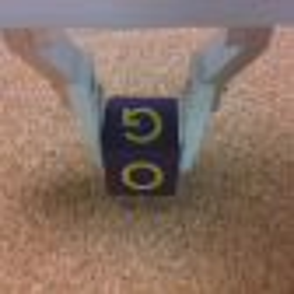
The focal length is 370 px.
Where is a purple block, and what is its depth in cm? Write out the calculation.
Position in the image: (141, 145)
Edge pixels: (103, 147), (176, 147)
Size in pixels = 176 - 103 = 73 px
Physical size ~ 3.3 cm
Distance = focal length * physical size / size in pixels = 370 * 3.3 / 73 = 16.7 cm
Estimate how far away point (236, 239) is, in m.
0.185
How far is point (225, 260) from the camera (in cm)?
17.8
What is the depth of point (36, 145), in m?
0.235
